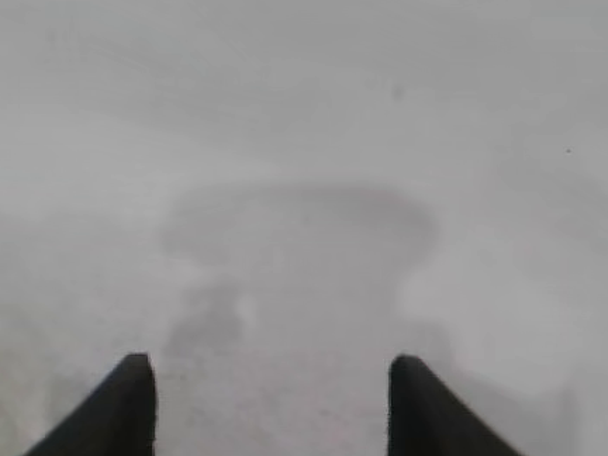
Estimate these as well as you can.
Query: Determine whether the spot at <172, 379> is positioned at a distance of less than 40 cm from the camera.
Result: Yep
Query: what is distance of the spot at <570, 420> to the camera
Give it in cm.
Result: Approximately 22.5 cm.
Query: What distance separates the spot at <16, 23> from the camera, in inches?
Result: The depth is 9.5 in.
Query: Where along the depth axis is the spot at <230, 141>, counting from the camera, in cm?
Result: Roughly 23.6 cm from the viewpoint.
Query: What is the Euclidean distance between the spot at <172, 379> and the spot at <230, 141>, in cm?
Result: Estimated: 7.9 cm.
